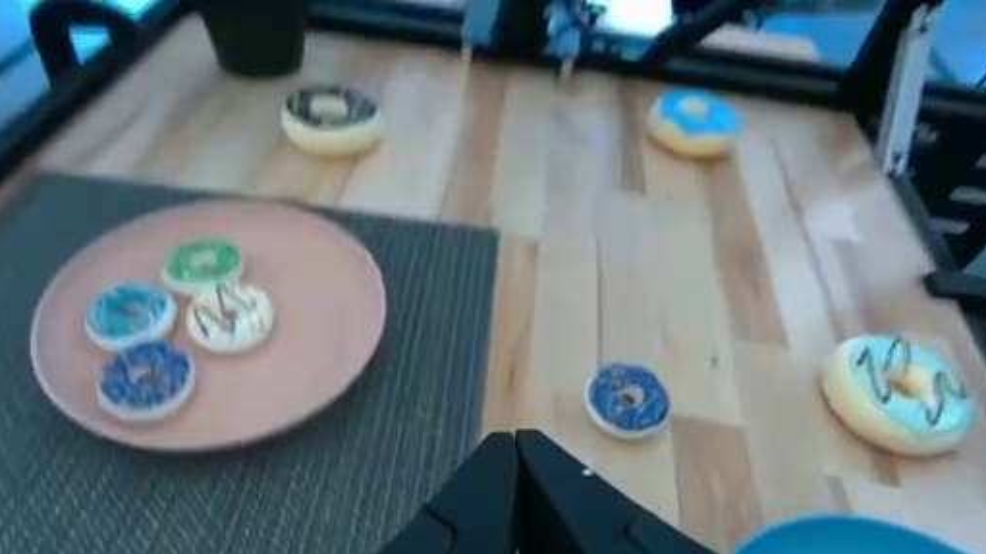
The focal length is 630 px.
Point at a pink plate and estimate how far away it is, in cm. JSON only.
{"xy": [323, 290], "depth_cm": 40.7}
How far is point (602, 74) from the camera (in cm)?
67.2
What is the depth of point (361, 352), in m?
0.359
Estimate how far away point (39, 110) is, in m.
0.503
